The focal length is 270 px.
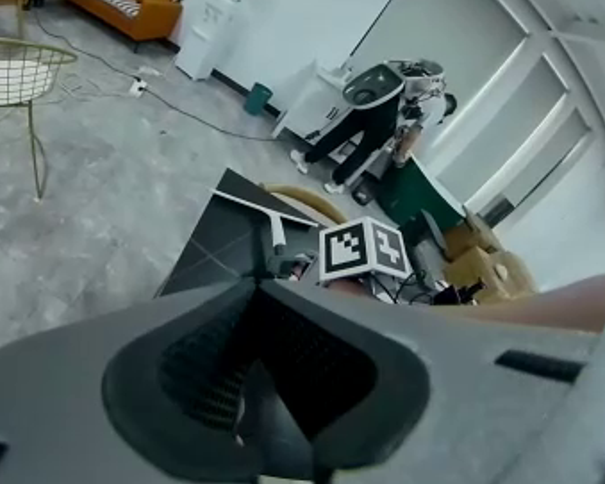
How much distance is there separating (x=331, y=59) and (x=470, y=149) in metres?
1.971

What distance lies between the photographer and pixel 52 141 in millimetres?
900

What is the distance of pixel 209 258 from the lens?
0.393 m

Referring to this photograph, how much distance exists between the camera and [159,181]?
1270 millimetres

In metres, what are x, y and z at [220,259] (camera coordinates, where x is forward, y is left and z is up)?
(0.405, 0.121, -0.030)

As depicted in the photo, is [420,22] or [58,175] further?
[420,22]

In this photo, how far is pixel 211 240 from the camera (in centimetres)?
41.3

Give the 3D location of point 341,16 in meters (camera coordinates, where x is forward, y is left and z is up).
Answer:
(1.937, -0.465, 2.014)

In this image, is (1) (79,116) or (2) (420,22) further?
(2) (420,22)

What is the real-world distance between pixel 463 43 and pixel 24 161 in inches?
142.38

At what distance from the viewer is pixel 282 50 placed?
215.3cm

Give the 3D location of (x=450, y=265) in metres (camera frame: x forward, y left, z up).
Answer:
(2.874, -1.555, -0.306)

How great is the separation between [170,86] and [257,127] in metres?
0.873

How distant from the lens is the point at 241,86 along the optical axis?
7.921ft

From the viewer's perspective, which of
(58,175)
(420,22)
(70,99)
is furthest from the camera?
(420,22)

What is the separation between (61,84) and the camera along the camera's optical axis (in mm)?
1042

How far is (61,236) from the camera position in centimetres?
80.7

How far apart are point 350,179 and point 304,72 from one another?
117.4 centimetres

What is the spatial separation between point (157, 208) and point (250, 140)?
1154 millimetres

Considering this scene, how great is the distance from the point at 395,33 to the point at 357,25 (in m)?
0.395

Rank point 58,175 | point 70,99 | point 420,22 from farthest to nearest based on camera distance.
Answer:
point 420,22 > point 70,99 > point 58,175

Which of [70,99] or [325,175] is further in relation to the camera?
[325,175]

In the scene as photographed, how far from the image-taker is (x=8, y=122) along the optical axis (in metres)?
0.741
